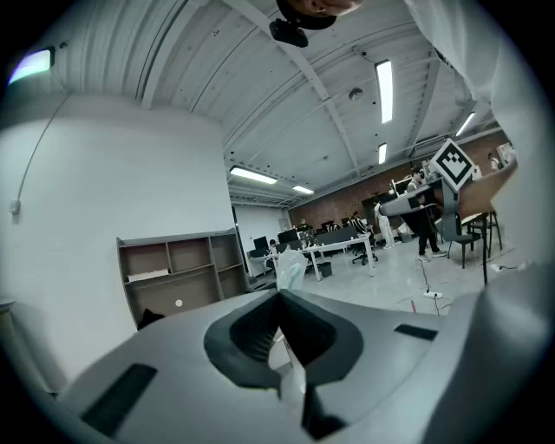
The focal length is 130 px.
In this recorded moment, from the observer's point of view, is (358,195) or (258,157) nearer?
(258,157)

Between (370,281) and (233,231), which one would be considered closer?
(233,231)

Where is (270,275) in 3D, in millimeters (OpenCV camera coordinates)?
(-241, 1909, 4572)

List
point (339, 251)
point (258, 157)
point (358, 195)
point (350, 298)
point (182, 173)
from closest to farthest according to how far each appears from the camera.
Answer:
point (182, 173), point (350, 298), point (258, 157), point (358, 195), point (339, 251)

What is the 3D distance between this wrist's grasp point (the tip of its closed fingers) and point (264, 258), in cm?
401.7

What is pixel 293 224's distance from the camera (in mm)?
6088

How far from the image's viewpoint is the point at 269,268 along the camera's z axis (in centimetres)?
511.7

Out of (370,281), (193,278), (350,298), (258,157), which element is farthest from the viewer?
(258,157)

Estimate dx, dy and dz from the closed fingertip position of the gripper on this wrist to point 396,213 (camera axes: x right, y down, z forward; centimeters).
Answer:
(22.8, -7.2, 9.3)

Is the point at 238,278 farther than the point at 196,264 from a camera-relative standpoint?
Yes

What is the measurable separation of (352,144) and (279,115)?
87.08 inches

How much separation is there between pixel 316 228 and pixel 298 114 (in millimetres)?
4515

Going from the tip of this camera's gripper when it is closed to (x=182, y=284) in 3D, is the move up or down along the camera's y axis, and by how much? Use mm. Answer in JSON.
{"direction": "down", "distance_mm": 404}

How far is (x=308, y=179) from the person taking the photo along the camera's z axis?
14.885 feet

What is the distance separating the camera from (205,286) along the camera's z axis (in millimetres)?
931

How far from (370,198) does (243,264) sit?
5222mm

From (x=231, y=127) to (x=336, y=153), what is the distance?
2768 mm

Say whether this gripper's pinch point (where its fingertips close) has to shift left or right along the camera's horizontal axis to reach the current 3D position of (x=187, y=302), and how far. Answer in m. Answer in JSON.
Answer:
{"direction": "left", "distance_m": 0.682}

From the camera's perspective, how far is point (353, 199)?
4.76 meters

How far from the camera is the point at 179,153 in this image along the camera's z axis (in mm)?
1007

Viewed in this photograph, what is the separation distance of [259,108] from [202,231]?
1.87 metres

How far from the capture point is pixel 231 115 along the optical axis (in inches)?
60.16

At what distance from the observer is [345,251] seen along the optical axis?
4816mm

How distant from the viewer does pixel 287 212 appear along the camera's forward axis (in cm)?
641.5

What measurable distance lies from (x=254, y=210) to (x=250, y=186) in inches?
60.75

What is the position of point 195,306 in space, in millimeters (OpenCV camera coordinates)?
(-630, 648, 813)

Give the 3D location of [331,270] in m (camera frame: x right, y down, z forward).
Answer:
(1.519, 1.297, 3.332)
